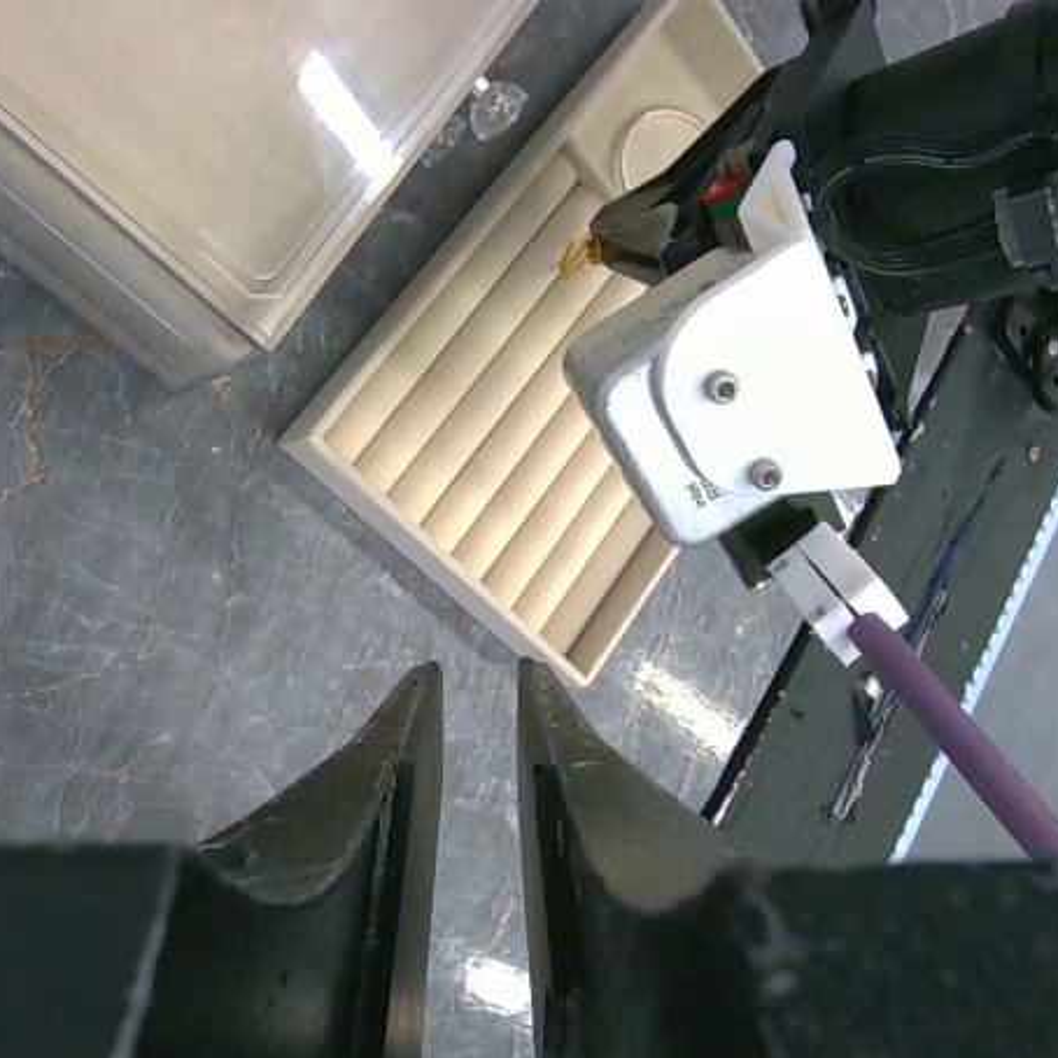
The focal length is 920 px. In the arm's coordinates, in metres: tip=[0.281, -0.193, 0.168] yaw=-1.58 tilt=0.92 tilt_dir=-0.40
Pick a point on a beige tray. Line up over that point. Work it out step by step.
Beige tray: at (450, 432)
Spot straight below the gripper: (255, 599)
Gap right in the image ≈ 0.064 m
Gap up in the image ≈ 0.055 m
Image right, in the arm's axes = (cos(yaw), sin(yaw)) = (cos(-1.58), sin(-1.58)) = (-0.009, -1.000)
Image up, in the arm's axes = (-sin(yaw), cos(yaw)) = (1.000, -0.009)
Move = gap right * image right + gap up * image up = 0.064 * (-0.009, -1.000) + 0.055 * (1.000, -0.009) = (0.054, -0.064) m
Target = tip + move = (0.281, -0.193) + (0.054, -0.064) = (0.335, -0.257) m
Distance to move = sqrt(0.054^2 + (-0.064)^2) = 0.084 m
Lined up before the move (within 0.02 m)? 0.084 >= 0.02, so no
